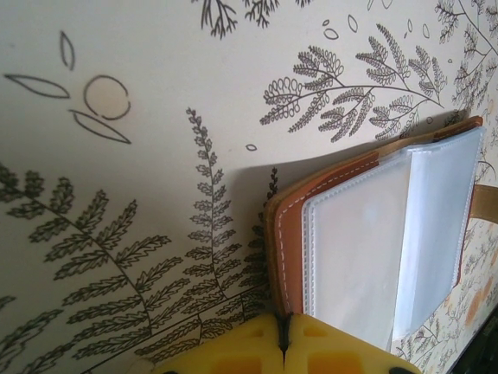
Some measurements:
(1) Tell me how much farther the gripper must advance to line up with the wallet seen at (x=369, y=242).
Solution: about 1.2 inches
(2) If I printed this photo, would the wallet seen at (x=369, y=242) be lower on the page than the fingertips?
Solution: no
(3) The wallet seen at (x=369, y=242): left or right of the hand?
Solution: right
